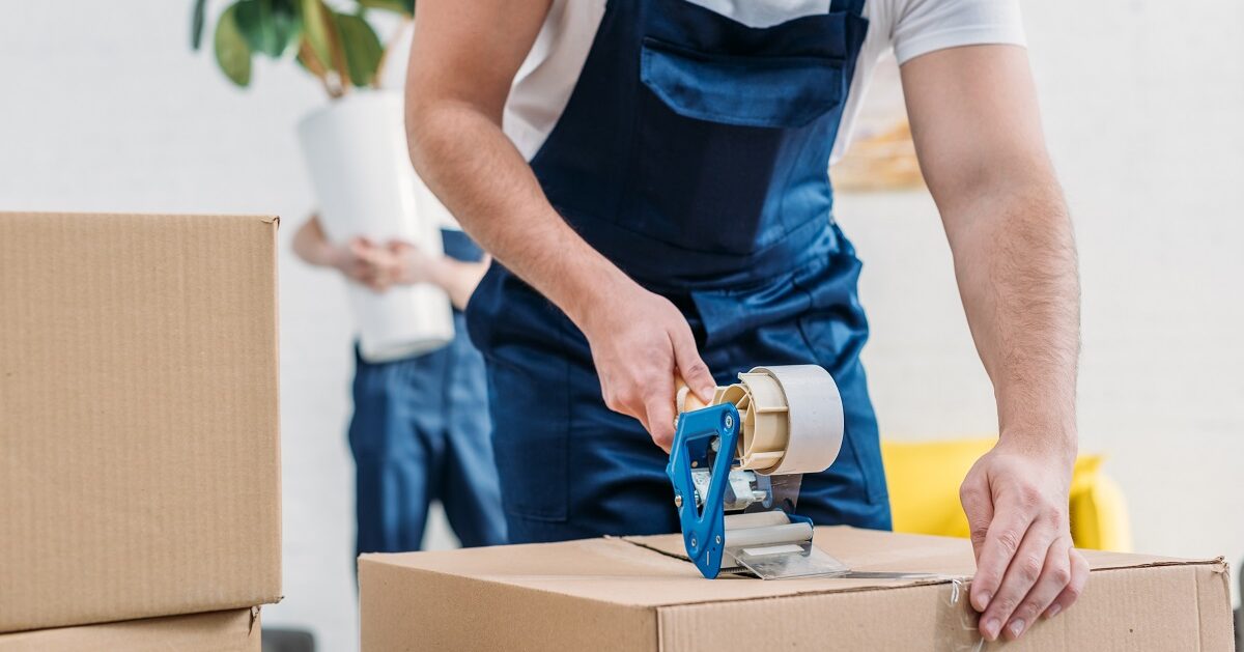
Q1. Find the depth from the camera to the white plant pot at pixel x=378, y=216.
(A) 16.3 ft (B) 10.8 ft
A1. B

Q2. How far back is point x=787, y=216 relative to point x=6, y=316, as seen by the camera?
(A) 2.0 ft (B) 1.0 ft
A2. A

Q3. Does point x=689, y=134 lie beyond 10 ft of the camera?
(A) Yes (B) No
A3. B

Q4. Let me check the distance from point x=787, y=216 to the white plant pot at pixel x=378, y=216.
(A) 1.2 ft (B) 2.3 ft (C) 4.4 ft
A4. C

